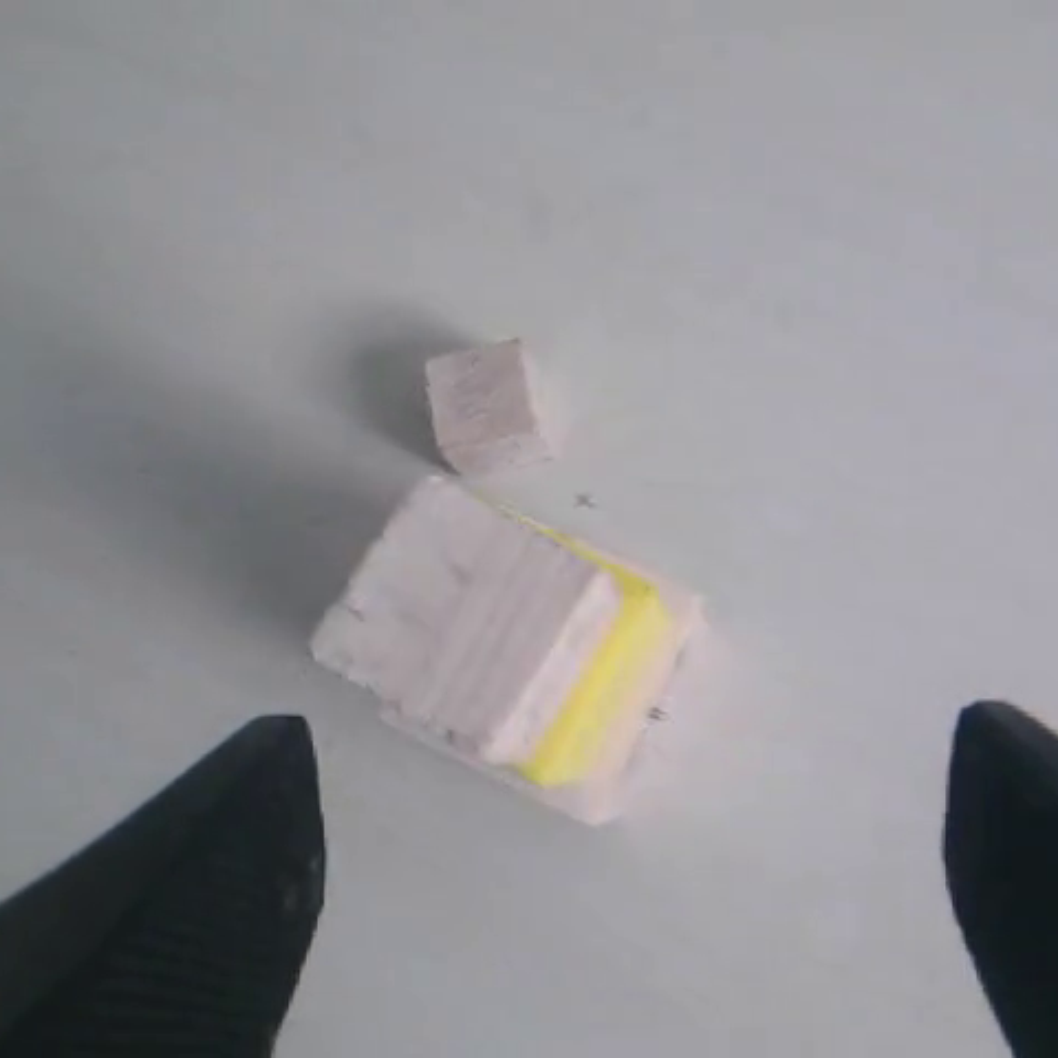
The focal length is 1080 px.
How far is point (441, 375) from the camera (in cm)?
42.4
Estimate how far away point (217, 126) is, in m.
0.515
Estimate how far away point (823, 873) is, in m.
0.402
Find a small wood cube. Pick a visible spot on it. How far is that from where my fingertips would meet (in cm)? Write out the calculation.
Where the fingertips would meet: at (634, 788), depth ≈ 12.0 cm
Small wood cube: at (483, 391), depth ≈ 42.0 cm
Ahead = object depth - fingertip depth = 42.0 - 12.0 = 30.0 cm
Right of the fingertips ≈ -5.5 cm
Down from the fingertips ≈ -6.9 cm
Straight-line distance = sqrt(ahead^2 + right^2 + down^2) = sqrt(30.0^2 + (-5.5)^2 + (-6.9)^2) = 31.3 cm
